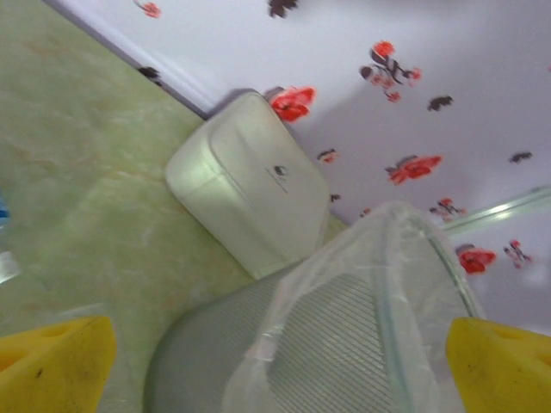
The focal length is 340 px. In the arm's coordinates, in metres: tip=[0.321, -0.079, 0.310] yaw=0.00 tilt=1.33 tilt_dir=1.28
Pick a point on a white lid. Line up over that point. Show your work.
White lid: pixel (244, 194)
Spot straight below the gripper: left of the image
Gap right in the image ≈ 0.155 m
Gap up in the image ≈ 0.261 m
Image right, in the arm's axes = (cos(yaw), sin(yaw)) = (cos(0.00), sin(0.00)) = (1.000, 0.000)
Image up, in the arm's axes = (-sin(yaw), cos(yaw)) = (0.000, 1.000)
Move = gap right × image right + gap up × image up = 0.155 × (1.000, 0.000) + 0.261 × (0.000, 1.000) = (0.155, 0.261) m
Target = tip + move = (0.321, -0.079) + (0.155, 0.261) = (0.476, 0.182) m
Length of the move = √(0.155² + 0.261²) = 0.304 m
Lined up before the move (within 0.02 m)? 0.304 ≥ 0.02, so no
